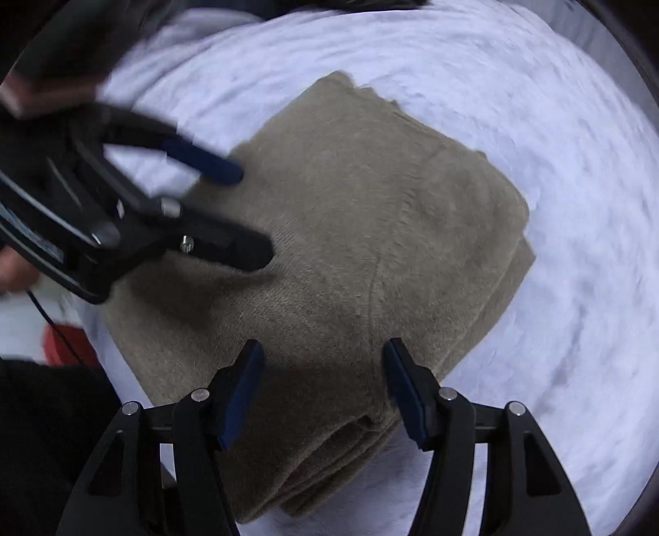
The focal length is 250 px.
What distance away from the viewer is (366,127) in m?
0.16

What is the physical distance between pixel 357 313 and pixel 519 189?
0.19m

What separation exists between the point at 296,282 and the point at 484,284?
0.342 ft

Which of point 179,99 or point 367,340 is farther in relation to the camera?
point 179,99

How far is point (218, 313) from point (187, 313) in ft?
0.07

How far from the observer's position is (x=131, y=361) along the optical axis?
12.0cm

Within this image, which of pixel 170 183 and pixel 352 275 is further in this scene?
pixel 170 183

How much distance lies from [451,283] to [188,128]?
32.8 cm

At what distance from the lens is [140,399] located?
5.87 inches

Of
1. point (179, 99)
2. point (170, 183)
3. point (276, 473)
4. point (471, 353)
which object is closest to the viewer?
point (276, 473)

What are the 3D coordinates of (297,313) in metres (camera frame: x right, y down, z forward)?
(-0.016, 0.023, 0.124)

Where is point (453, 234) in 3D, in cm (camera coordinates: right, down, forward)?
(7.0, -1.9, 13.1)

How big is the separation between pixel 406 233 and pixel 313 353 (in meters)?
0.08

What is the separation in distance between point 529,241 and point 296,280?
18.0 centimetres

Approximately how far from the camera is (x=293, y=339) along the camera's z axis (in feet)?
0.39

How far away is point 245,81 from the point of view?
10.41 inches

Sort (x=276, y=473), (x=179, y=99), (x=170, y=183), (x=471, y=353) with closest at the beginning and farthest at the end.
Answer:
(x=276, y=473) → (x=471, y=353) → (x=170, y=183) → (x=179, y=99)

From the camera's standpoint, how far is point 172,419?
0.06 meters

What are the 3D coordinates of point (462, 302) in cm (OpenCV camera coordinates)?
(7.1, 1.8, 12.1)

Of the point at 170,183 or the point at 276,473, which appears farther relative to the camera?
the point at 170,183

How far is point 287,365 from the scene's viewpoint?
0.12 meters

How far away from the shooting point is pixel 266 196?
5.93 inches

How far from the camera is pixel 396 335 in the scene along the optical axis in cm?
11.9
